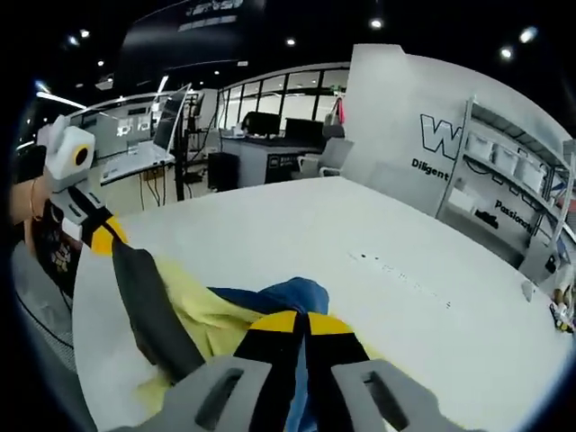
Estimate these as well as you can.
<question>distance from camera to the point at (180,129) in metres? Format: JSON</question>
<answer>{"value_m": 0.56}</answer>
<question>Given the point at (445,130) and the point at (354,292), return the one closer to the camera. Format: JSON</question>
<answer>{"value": "point at (354,292)"}</answer>
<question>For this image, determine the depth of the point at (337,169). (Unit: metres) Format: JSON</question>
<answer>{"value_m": 1.96}</answer>
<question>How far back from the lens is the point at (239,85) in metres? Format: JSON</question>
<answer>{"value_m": 4.44}</answer>
